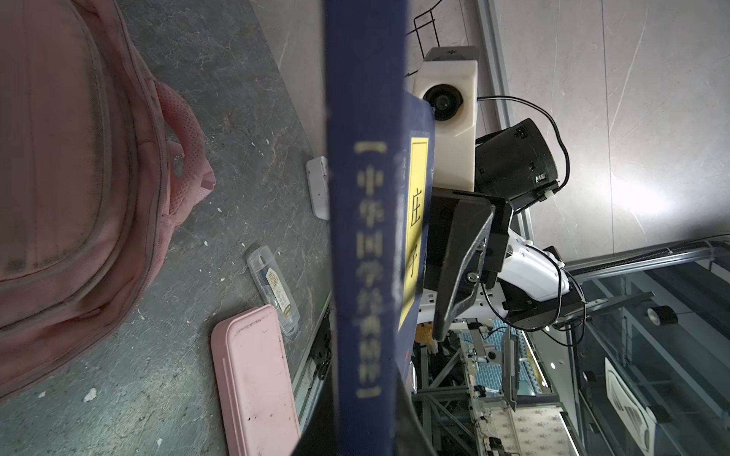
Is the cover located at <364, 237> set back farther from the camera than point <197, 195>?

no

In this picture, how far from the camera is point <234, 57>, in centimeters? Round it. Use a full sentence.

Point <234, 57> lies at roughly 47 cm from the camera.

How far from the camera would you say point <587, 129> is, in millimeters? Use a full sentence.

The distance from the camera to point <587, 129> is 588 mm.

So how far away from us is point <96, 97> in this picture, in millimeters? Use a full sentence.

From the lens, point <96, 97> is about 191 mm away.

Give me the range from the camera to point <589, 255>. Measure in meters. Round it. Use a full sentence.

The depth of point <589, 255> is 0.71 m.

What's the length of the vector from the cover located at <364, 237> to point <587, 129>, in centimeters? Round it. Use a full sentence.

A straight line from the cover located at <364, 237> to point <587, 129> would be 77 cm long.

